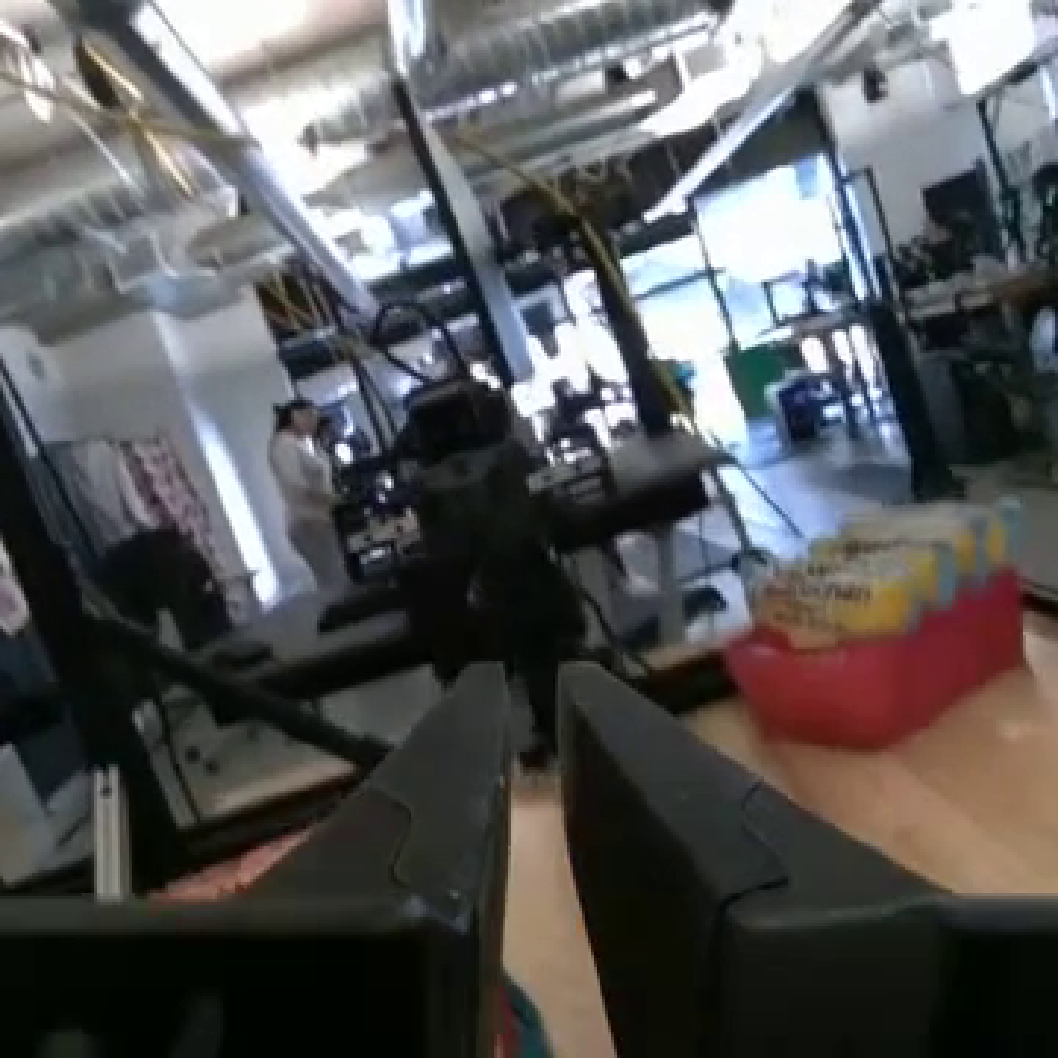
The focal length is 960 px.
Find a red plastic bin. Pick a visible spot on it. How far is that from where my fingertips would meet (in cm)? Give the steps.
Where the fingertips would meet: pixel (542, 695), depth ≈ 10.9 cm
Red plastic bin: pixel (853, 695), depth ≈ 59.8 cm
Forward = object depth - fingertip depth = 59.8 - 10.9 = 48.9 cm
Right of the fingertips ≈ 24.3 cm
Down from the fingertips ≈ 8.4 cm
Total distance = sqrt(forward^2 + right^2 + down^2) = sqrt(48.9^2 + 24.3^2 + 8.4^2) = 55.2 cm
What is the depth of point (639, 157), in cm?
523.8
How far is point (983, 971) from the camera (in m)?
0.039
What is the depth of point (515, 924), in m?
0.543
